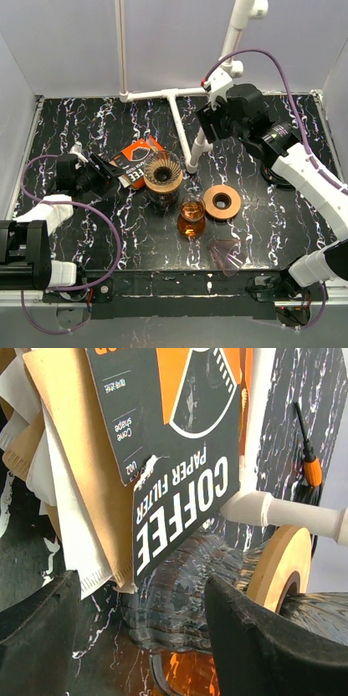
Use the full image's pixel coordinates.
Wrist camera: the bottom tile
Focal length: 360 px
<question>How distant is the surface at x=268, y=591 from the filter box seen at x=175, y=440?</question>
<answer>roughly 3.8 inches</answer>
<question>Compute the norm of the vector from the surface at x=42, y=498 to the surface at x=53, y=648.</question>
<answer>roughly 2.9 inches</answer>
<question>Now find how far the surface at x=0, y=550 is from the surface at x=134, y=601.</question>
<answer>roughly 3.9 inches</answer>
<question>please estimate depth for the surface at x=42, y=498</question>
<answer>roughly 6.2 inches</answer>
